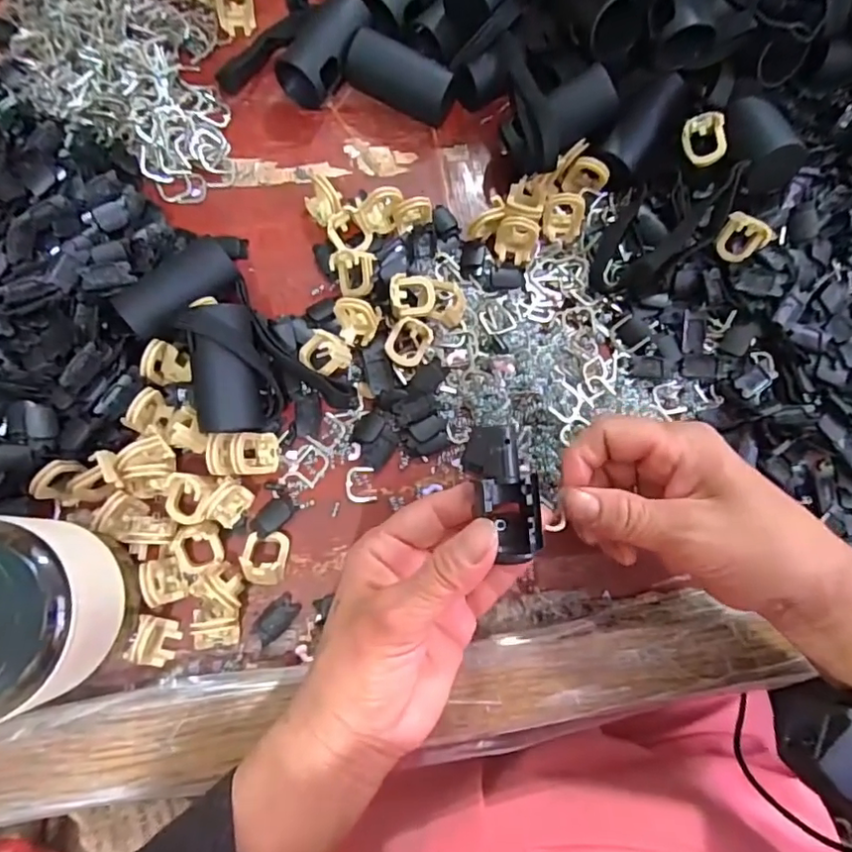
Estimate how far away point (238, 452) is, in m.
0.27
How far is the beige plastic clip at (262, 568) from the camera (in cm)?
27.7
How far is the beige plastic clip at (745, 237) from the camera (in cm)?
30.8
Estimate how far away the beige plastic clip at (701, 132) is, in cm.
31.1
